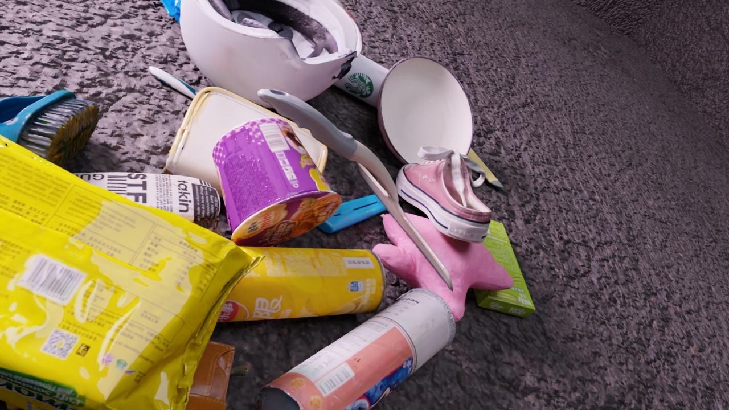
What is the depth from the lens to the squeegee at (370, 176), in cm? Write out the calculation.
Edge pixels: (260, 90), (452, 282)
Physical size parallel to the image plane ≈ 28.3 cm
Size in pixels = sqrt((452 - 260)^2 + (282 - 90)^2) = 272 px
Focal length ≈ 520 px
Depth = focal length * physical size / size in pixels = 520 * 28.3 / 272 = 54.1 cm
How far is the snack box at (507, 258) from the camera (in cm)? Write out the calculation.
Edge pixels: (491, 220), (527, 316)
Physical size parallel to the image plane ≈ 14.6 cm
Size in pixels = sqrt((527 - 491)^2 + (316 - 220)^2) = 103 px
Depth = focal length * physical size / size in pixels = 520 * 14.6 / 103 = 73.7 cm
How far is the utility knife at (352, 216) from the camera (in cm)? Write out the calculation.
Edge pixels: (318, 228), (381, 201)
Physical size parallel to the image plane ≈ 8.9 cm
Size in pixels = sqrt((381 - 318)^2 + (228 - 201)^2) = 69 px
Depth = focal length * physical size / size in pixels = 520 * 8.9 / 69 = 67.1 cm
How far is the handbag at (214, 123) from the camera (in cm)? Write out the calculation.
Edge pixels: (184, 115), (324, 172)
Physical size parallel to the image plane ≈ 16.8 cm
Size in pixels = sqrt((324 - 184)^2 + (172 - 115)^2) = 151 px
Depth = focal length * physical size / size in pixels = 520 * 16.8 / 151 = 57.9 cm
